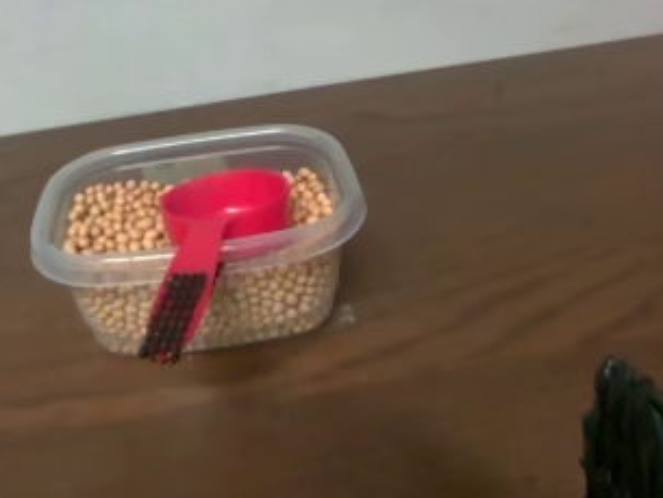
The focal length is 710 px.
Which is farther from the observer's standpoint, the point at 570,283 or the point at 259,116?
the point at 259,116

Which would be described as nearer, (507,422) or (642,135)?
(507,422)

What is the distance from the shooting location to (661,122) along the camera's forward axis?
0.536m

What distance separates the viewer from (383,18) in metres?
0.608

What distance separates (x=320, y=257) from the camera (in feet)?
1.079

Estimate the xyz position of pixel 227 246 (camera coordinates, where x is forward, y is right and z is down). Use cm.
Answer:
(29.9, -4.5, -0.1)

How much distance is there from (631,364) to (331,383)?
13.2 cm

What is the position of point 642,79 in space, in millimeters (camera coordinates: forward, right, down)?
(599, 245, -137)

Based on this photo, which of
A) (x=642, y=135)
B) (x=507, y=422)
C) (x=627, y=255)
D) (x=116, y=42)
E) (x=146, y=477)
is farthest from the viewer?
(x=116, y=42)

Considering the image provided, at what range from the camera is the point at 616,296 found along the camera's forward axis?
14.88 inches

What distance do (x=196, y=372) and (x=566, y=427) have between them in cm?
16.3

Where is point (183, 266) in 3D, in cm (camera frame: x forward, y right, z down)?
(27.5, -5.9, 0.7)

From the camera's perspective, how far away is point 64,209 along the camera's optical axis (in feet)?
1.138

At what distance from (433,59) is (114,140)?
29.2 centimetres

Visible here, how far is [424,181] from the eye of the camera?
48.2 centimetres

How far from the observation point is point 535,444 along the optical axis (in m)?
0.305

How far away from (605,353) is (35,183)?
39.1cm

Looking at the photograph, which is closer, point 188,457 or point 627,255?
point 188,457

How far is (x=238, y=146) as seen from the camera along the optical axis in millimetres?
391

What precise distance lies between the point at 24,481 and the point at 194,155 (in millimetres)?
188

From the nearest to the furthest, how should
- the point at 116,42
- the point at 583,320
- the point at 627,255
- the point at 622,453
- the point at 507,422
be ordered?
1. the point at 622,453
2. the point at 507,422
3. the point at 583,320
4. the point at 627,255
5. the point at 116,42

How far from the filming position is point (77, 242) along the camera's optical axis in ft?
1.103

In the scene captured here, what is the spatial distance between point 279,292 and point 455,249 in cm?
12.8
